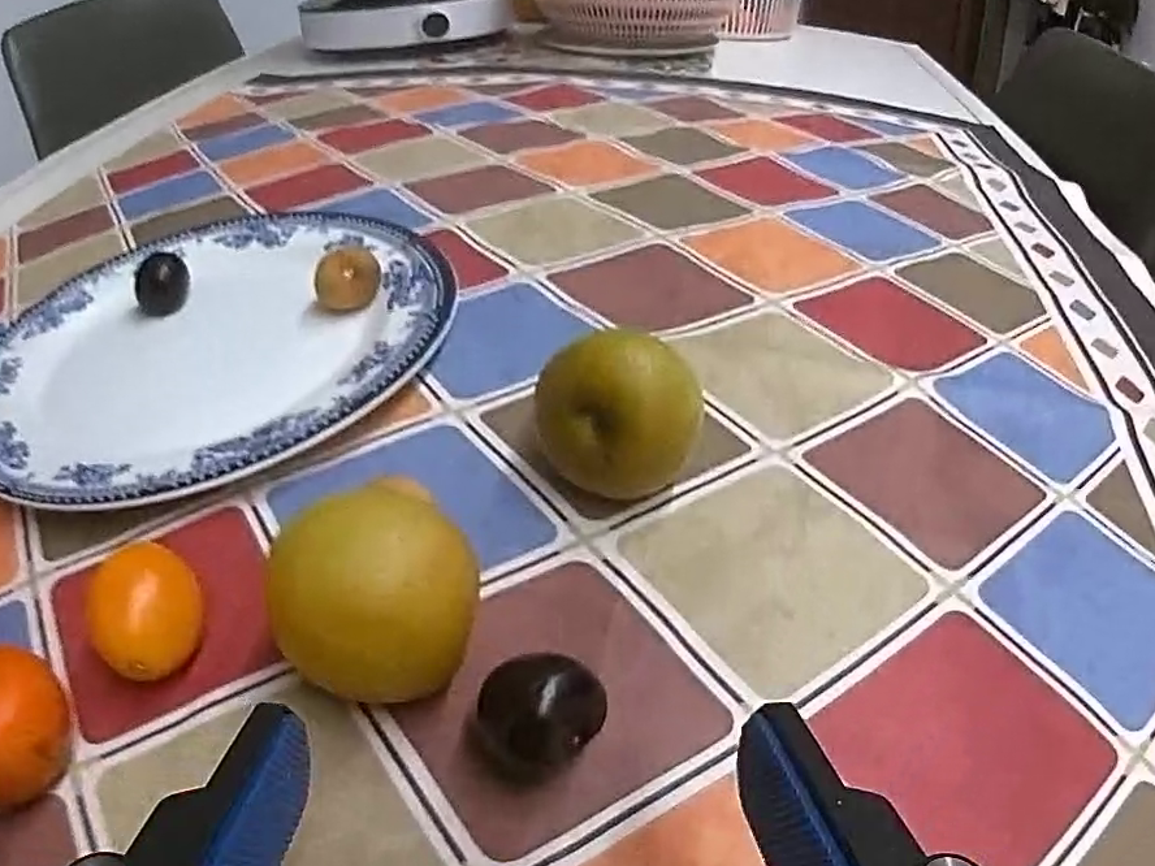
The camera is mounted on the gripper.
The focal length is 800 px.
[request] Turning the camera which way, left or right, would succeed in moving the small brown fruit at <349, 275> toward the centre of the frame?
[reply] Left
[request] With pixel x growing to the right, is the x of the small dark fruit at <544, 704> minus the x of the small brown fruit at <349, 275> positive or negative?
[reply] Positive
